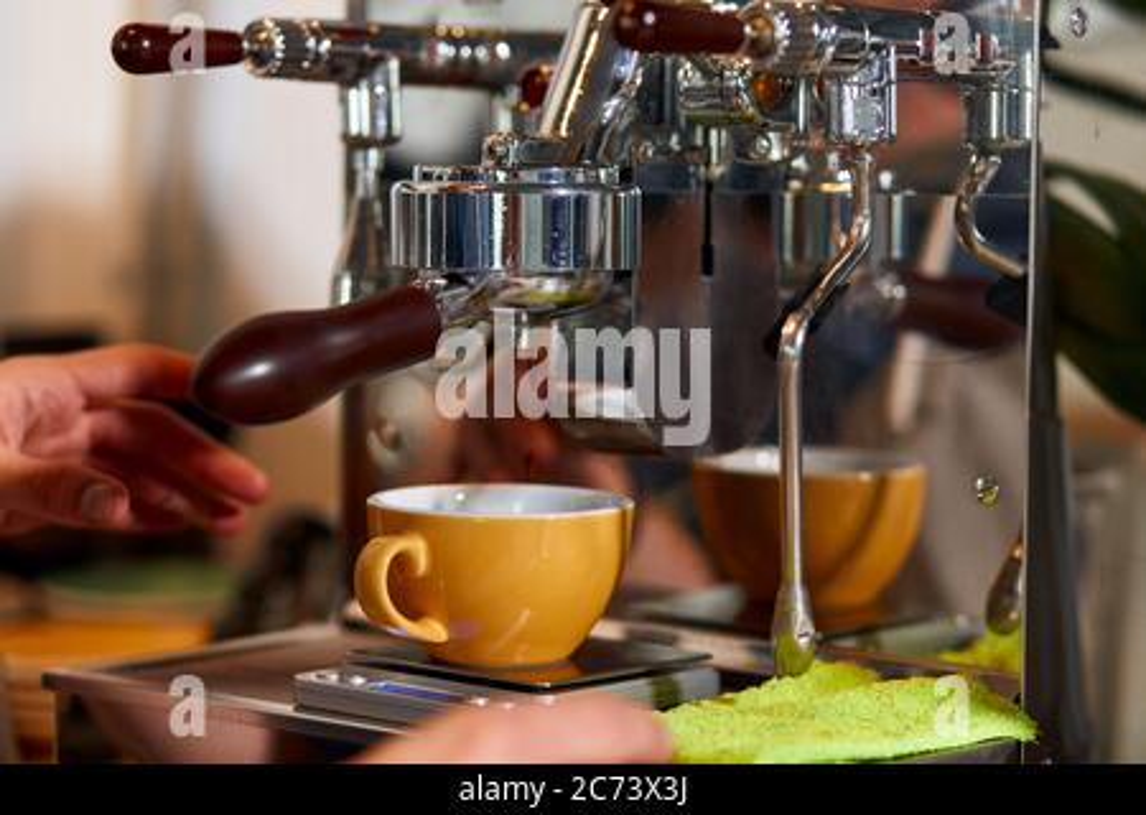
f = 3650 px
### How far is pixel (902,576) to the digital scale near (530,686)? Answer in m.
~0.29 m

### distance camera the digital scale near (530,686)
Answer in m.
~1.39 m

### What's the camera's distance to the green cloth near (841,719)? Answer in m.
~1.36 m

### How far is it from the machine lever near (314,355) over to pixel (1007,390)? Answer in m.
~0.42 m

